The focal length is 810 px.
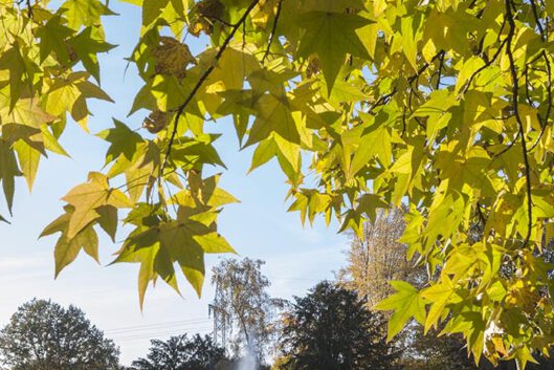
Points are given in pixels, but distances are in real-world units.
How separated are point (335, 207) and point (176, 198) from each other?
2.19m

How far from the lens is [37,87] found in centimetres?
235

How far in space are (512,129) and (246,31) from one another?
185 cm

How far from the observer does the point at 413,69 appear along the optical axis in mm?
3221

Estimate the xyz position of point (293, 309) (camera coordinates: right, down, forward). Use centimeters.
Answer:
(79, 586, 3796)

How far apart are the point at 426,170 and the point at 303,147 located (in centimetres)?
164

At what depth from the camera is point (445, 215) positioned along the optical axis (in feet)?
9.75

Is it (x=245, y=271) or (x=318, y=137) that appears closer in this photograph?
(x=318, y=137)

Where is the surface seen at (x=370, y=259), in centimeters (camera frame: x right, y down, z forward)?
(455, 364, 3973)

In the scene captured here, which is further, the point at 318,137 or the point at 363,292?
the point at 363,292

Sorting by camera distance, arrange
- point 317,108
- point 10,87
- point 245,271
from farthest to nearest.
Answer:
point 245,271
point 317,108
point 10,87

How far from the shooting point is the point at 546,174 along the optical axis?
4.04 meters

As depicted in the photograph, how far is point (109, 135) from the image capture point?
1943 mm

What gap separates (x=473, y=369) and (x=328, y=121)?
122 feet

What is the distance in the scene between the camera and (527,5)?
4.44 meters

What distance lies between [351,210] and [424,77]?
2.48 feet

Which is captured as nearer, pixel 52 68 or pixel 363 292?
pixel 52 68

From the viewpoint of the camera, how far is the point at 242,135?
2161 mm

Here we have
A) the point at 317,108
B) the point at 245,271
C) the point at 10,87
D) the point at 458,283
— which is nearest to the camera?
the point at 10,87

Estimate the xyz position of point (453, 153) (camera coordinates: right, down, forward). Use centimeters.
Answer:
(62, -11, 290)

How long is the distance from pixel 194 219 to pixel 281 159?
0.46 metres

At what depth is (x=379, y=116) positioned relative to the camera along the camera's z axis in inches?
107

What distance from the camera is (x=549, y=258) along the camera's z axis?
4018 centimetres
